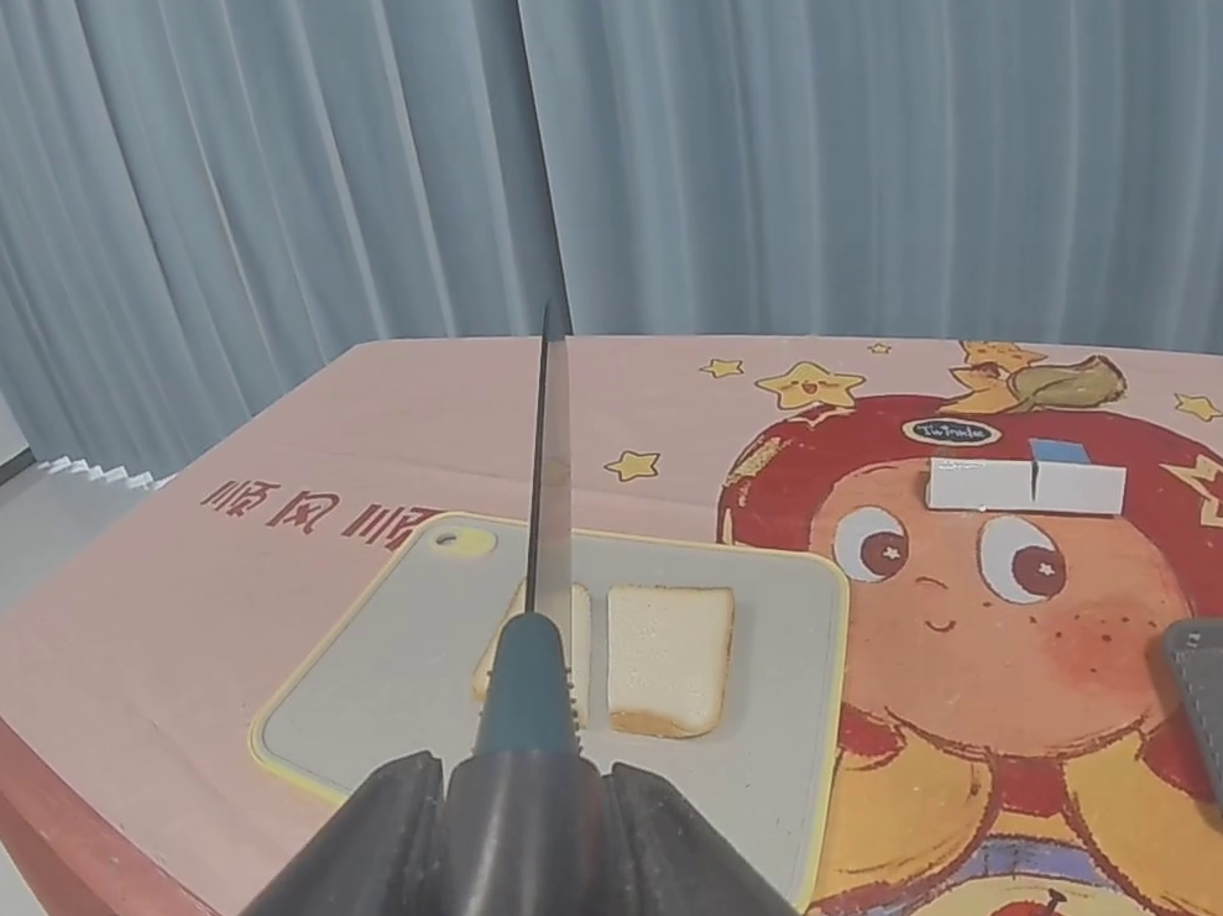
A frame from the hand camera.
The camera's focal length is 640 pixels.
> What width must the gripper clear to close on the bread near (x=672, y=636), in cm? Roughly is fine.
I'd estimate 5 cm.
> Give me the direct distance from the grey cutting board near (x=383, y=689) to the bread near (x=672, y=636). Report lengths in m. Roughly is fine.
About 0.14 m, straight-line.
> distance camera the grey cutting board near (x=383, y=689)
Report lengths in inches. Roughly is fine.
I'd say 12 in.
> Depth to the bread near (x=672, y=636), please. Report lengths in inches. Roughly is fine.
About 11 in from the camera.
